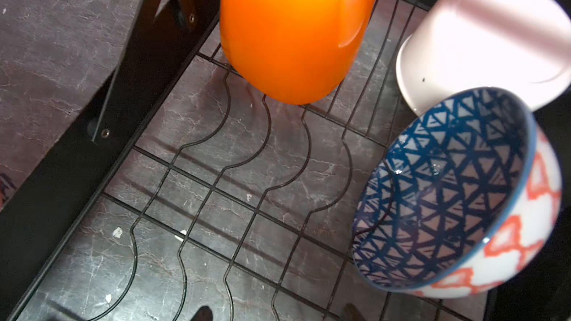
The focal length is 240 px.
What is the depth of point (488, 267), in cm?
9.5
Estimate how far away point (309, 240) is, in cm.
19.1
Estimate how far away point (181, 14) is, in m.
0.166
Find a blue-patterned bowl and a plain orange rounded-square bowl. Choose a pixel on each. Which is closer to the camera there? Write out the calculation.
Blue-patterned bowl: pixel (460, 203), depth: about 16.5 cm
Plain orange rounded-square bowl: pixel (293, 17), depth: about 13.5 cm
Comparison: 13.5 < 16.5
Answer: plain orange rounded-square bowl
